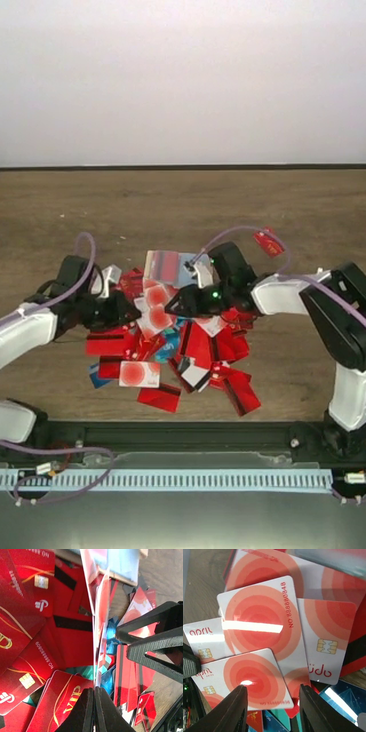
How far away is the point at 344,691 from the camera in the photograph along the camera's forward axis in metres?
0.097

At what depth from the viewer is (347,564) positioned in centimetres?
8.4

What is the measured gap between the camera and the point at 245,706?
0.307 ft

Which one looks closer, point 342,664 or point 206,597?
point 342,664

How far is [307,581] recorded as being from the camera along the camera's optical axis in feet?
0.307

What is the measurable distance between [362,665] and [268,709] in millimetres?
80

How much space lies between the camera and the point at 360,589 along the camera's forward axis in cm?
8.2

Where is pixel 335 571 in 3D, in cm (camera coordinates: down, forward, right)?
(-4.0, 8.7, 3.5)

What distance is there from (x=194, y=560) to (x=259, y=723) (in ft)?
1.442

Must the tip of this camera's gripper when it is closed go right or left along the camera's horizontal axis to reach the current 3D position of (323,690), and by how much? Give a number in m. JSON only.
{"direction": "right", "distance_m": 0.036}

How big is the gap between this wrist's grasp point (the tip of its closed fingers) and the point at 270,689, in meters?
0.022

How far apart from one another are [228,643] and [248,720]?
0.331 feet

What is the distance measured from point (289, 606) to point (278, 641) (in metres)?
0.024

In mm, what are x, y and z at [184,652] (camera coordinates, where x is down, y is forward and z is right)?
(10, 121, -75)

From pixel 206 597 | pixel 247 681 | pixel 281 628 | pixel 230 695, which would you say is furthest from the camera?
pixel 206 597

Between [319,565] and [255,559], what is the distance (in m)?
0.042

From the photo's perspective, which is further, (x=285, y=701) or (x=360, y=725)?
(x=285, y=701)

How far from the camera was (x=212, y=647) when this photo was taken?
0.118 metres

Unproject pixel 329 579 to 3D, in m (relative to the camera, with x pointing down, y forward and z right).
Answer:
(-0.036, 0.089, 0.033)

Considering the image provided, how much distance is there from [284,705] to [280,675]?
0.027m

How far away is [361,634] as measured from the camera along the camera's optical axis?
0.090m

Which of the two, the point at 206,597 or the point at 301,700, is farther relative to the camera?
the point at 206,597

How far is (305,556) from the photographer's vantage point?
104 mm

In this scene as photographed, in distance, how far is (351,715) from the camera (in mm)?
92

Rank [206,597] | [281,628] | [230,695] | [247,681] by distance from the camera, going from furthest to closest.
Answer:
[206,597], [247,681], [281,628], [230,695]

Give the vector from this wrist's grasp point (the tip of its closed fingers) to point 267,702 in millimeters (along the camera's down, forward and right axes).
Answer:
(17, 27, -5)

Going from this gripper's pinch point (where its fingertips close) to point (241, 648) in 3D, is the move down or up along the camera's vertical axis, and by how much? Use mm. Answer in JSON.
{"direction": "up", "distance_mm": 29}
